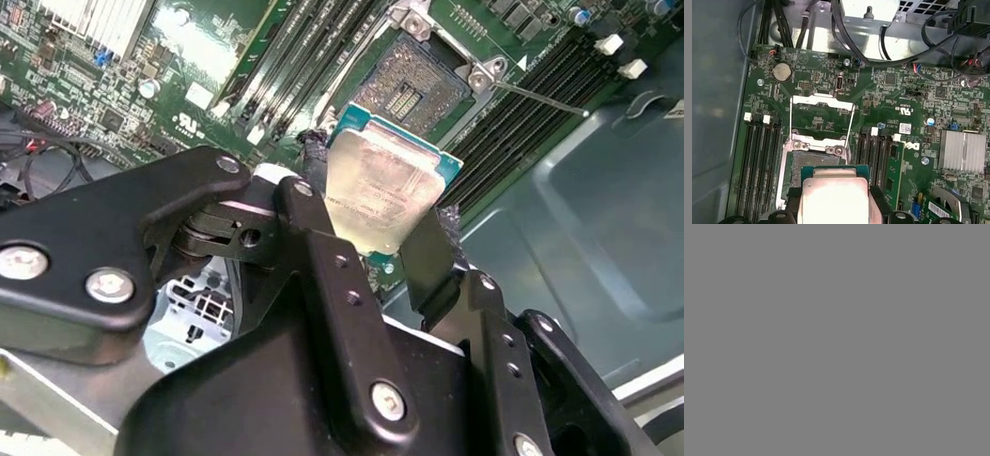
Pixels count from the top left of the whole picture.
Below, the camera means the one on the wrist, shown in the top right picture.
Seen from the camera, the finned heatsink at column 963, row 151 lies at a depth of 25.2 centimeters.
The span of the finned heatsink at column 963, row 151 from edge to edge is 4.5 centimeters.
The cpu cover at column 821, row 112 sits 26.8 centimeters from the camera.
